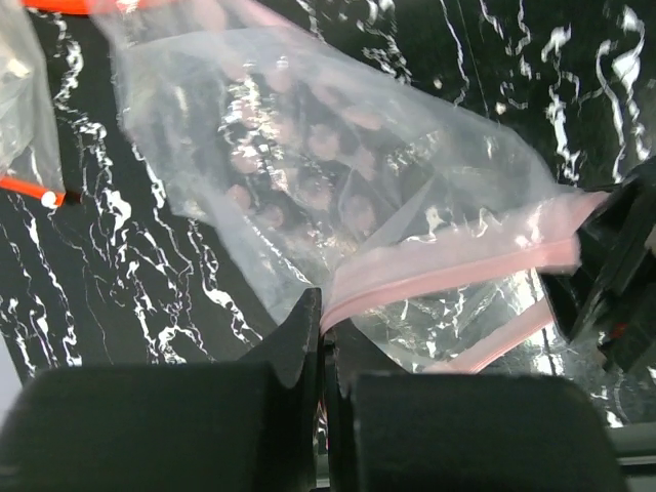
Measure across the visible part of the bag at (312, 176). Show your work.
True size ~ 21.6 cm
Opposite edges: (255, 291), (367, 67)
Size in pixels = sqrt((367 - 255)**2 + (291 - 67)**2) = 250 px
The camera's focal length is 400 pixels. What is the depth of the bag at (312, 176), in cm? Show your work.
Depth = focal length * true size / size in pixels = 400 * 21.6 / 250 = 34.6 cm
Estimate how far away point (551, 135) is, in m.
0.283
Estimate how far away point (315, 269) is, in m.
0.353
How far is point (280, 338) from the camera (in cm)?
9.7
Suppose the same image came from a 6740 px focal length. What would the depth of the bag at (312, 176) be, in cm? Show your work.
Depth = focal length * true size / size in pixels = 6740 * 21.6 / 250 = 582.3 cm
